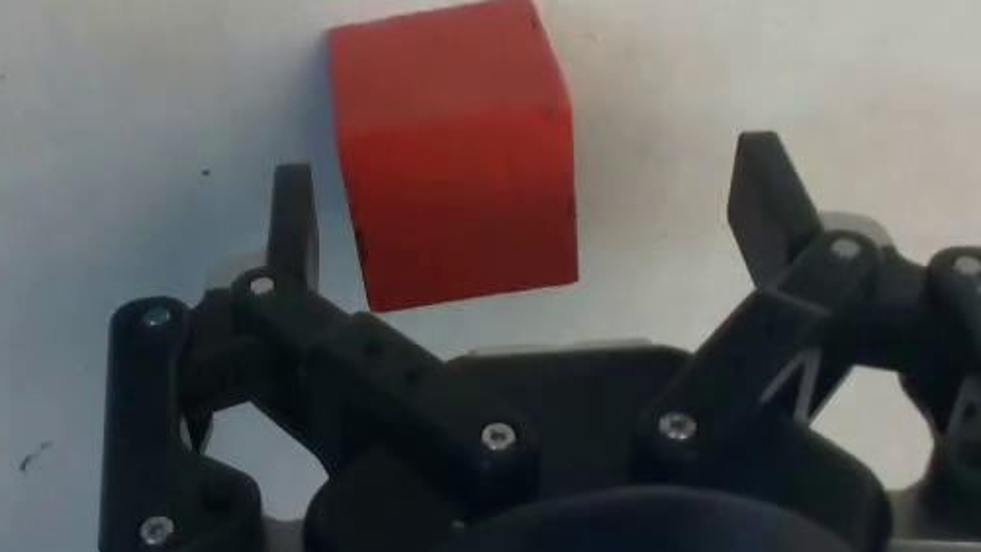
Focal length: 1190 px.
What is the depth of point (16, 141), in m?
0.30
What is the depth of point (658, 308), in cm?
34.3
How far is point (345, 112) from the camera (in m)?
0.25
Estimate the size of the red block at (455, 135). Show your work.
Actual size ~ 6.7 cm
Endpoints: (437, 10), (479, 295)
Apparent size = sqrt((479 - 437)**2 + (295 - 10)**2) = 288 px
